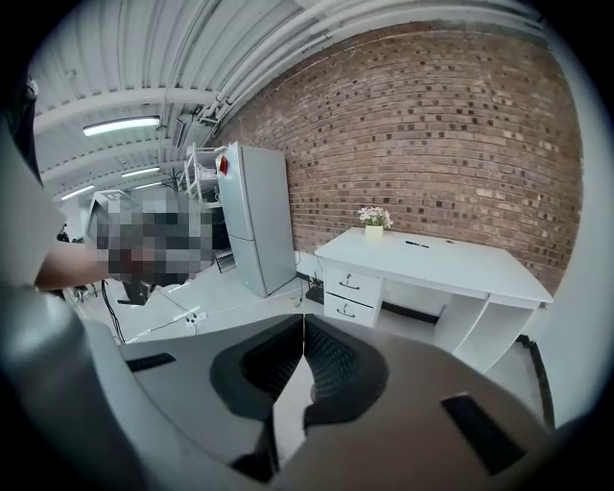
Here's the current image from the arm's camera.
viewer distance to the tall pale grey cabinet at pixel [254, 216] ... 128 cm
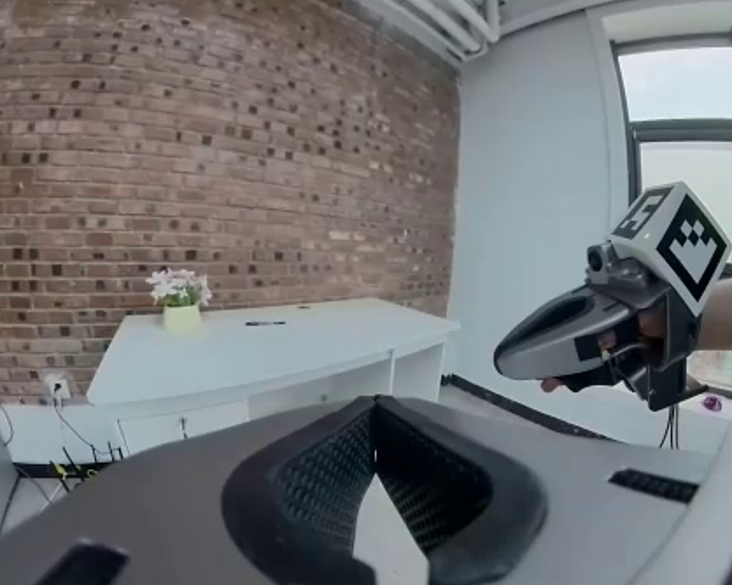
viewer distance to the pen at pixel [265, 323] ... 99 cm
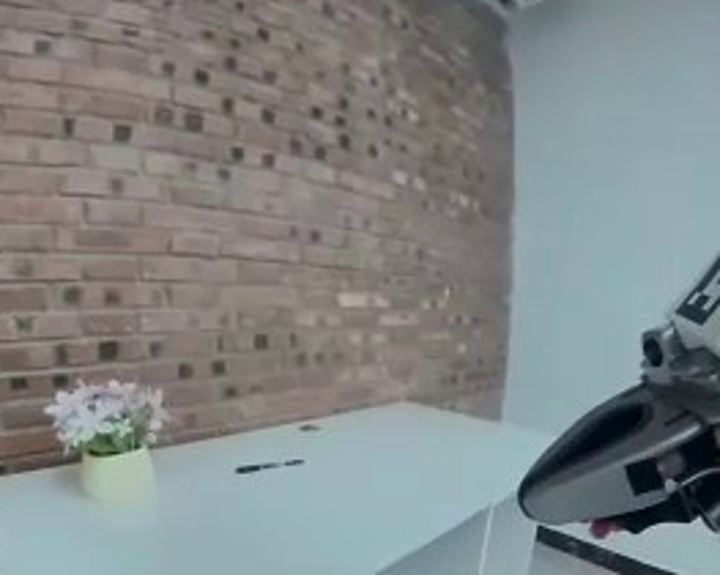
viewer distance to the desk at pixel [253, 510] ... 59 cm
